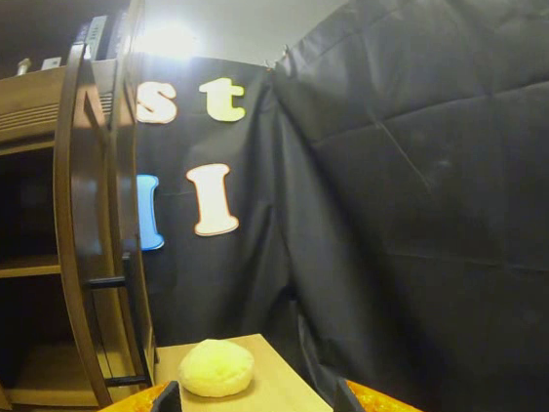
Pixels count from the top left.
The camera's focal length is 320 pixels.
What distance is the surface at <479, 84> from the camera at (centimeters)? 45.6 cm
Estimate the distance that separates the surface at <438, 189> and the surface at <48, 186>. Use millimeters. 857 mm
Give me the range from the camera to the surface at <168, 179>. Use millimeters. 1126 mm
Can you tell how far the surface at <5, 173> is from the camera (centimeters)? 46.7 cm
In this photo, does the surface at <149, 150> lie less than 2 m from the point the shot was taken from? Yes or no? yes
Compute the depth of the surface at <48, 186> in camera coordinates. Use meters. 0.595 m
